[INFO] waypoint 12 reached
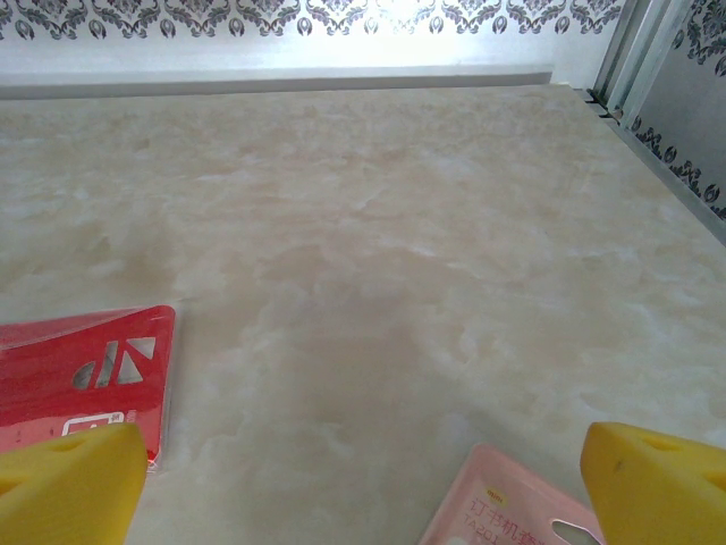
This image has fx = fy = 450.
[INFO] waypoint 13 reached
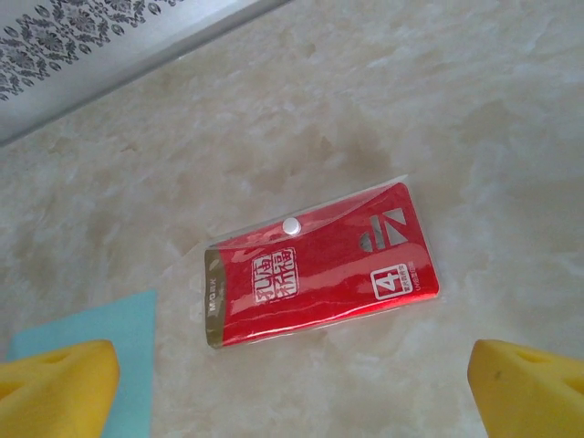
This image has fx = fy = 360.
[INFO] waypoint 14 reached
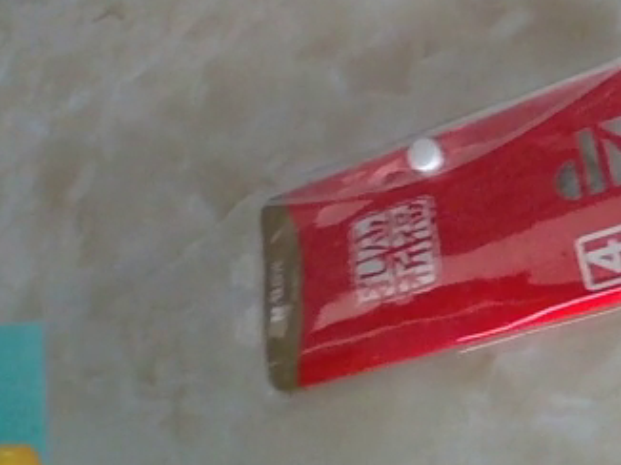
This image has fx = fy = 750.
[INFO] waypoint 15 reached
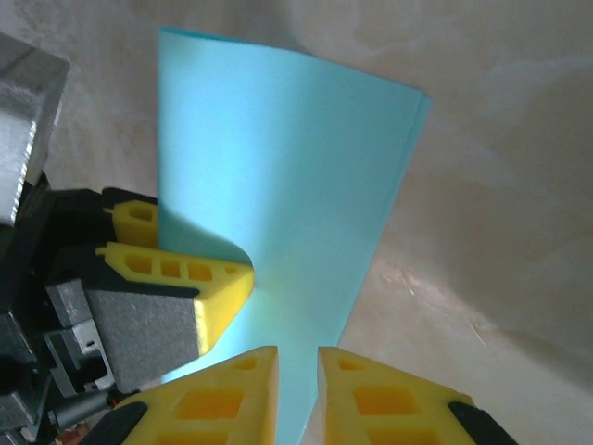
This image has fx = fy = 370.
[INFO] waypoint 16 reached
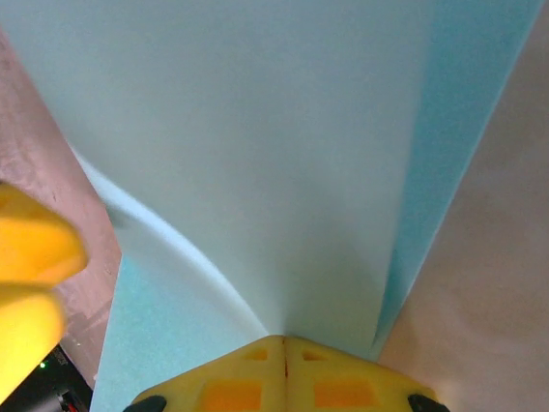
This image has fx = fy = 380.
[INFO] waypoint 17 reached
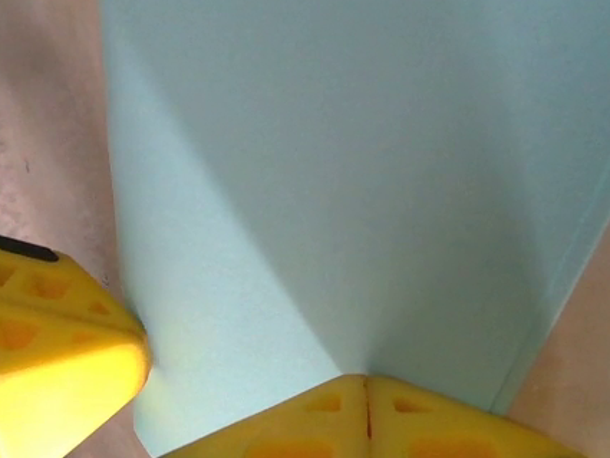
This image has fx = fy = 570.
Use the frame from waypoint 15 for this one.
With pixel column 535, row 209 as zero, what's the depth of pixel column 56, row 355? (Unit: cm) 4.4 cm
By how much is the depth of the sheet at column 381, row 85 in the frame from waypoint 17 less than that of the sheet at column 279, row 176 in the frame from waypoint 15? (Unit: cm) 6.5 cm
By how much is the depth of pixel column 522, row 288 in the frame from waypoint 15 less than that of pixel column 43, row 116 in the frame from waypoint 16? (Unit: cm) 7.7 cm
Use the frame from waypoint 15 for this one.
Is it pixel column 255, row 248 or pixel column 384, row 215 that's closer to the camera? pixel column 384, row 215
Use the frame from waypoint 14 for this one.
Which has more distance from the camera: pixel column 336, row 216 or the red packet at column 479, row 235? pixel column 336, row 216
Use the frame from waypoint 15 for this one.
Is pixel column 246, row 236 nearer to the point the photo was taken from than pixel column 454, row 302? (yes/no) no
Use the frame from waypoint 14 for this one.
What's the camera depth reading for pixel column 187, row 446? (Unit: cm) 31.2 cm
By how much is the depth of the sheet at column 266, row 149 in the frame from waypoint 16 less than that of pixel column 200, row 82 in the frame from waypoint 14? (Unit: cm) 30.4 cm
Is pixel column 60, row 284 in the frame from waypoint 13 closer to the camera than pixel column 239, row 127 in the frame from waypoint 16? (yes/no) no
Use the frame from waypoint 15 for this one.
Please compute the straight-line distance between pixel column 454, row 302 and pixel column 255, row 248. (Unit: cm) 8.0 cm
